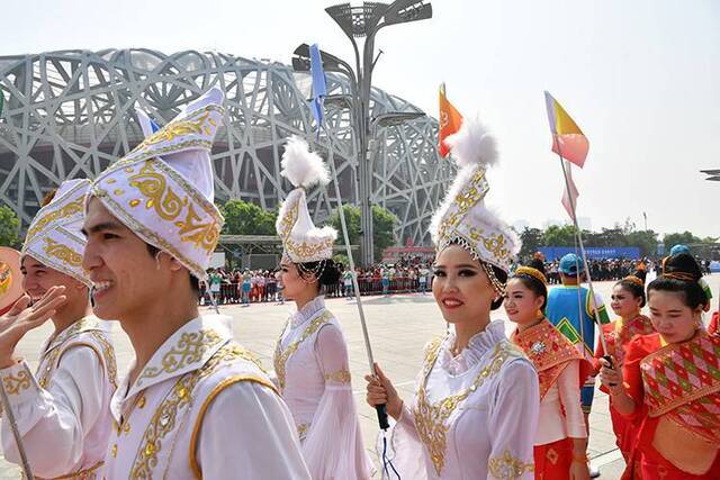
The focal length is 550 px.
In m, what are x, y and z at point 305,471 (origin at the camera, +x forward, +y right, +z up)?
(1.25, -0.12, -0.53)

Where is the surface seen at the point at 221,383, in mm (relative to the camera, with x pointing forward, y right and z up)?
(1261, -320, -332)

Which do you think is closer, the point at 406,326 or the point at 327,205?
the point at 406,326

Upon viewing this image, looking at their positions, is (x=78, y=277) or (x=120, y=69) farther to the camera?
(x=120, y=69)

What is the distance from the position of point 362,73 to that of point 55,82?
50.0 m

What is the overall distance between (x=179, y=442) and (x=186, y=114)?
3.06 ft

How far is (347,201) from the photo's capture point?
71375mm

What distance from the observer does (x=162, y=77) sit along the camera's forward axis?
206 feet

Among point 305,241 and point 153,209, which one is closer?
point 153,209

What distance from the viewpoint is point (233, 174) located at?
65.2 metres

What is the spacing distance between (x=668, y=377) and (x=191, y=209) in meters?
2.63

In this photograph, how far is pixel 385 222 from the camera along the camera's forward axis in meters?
54.9

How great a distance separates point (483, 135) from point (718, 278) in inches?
1482

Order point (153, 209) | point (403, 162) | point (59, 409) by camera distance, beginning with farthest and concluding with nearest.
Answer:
point (403, 162)
point (59, 409)
point (153, 209)

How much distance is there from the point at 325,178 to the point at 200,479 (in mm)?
2712

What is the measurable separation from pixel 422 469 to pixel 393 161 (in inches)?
3037

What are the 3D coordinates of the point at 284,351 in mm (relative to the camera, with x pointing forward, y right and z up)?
(3461, -480, -705)

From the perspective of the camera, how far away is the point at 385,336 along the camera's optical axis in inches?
459

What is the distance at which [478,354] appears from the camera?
2238mm

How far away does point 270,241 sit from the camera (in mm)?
49406

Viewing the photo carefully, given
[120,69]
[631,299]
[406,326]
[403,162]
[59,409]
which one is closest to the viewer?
[59,409]

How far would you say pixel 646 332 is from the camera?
14.9 feet

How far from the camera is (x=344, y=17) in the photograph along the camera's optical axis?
84.5 feet
